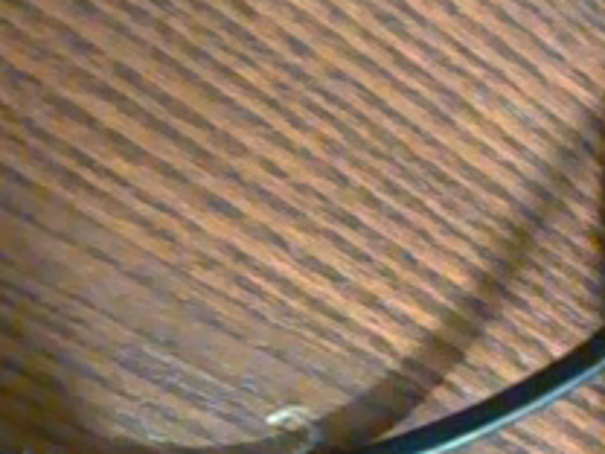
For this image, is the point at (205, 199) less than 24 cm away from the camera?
Yes.
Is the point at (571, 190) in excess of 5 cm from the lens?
Yes.
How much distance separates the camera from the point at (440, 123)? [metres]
0.111 m.
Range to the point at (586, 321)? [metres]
0.120 m.
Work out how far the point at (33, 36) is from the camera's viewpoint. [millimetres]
92 mm.
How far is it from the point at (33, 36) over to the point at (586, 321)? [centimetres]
7.3 cm.
